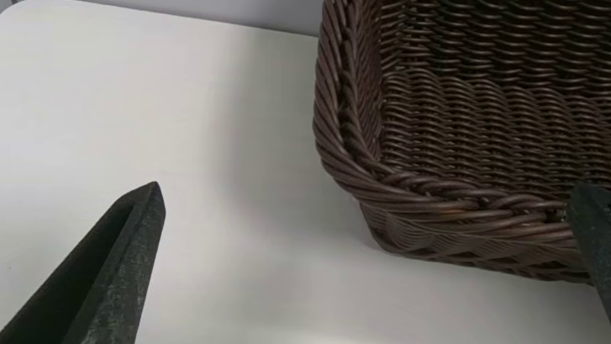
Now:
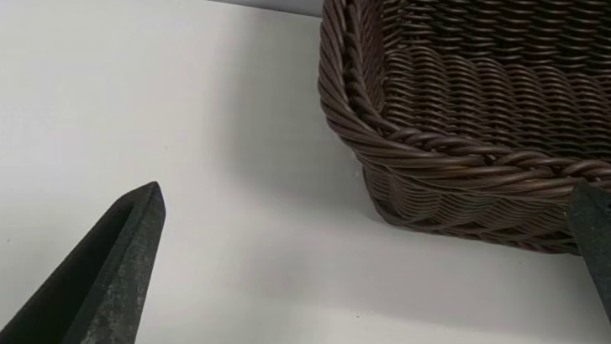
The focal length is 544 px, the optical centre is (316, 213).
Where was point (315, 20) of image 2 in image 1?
[313, 40]
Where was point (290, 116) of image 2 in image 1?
[287, 140]
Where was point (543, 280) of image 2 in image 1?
[538, 308]
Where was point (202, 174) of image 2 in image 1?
[199, 200]
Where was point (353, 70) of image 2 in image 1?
[347, 109]
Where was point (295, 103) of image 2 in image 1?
[293, 126]
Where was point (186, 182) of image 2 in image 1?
[182, 202]
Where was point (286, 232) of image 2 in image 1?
[283, 260]
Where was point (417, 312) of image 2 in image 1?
[412, 341]
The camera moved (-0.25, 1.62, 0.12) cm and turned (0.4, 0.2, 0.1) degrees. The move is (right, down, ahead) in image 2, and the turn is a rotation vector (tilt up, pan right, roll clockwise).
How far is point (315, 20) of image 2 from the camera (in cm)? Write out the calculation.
Match in image 1: (313, 40)
Lens distortion: small
Corrected for the turn = (313, 40) rotated by (-0.4, -0.2, -0.1) degrees = (311, 44)
Disparity in y = 44 − 20 = 24 px
Pixels from centre = 44 − 213 = -169 px
Depth = (focal length × move down − pixels from centre × move ahead) ÷ disparity = (544 × 1.62 − (-169) × 0.12) ÷ 24 = (881.28 − (-20.28)) ÷ 24 = 901.56 ÷ 24 = 37.6 cm
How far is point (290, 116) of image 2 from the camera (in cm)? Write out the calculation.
Match in image 1: (287, 140)
Lens distortion: small
Corrected for the turn = (287, 140) rotated by (-0.4, -0.2, -0.1) degrees = (285, 144)
Disparity in y = 144 − 116 = 28 px
Pixels from centre = 144 − 213 = -69 px
Depth = (focal length × move down − pixels from centre × move ahead) ÷ disparity = (544 × 1.62 − (-69) × 0.12) ÷ 28 = (881.28 − (-8.28)) ÷ 28 = 889.56 ÷ 28 = 31.8 cm
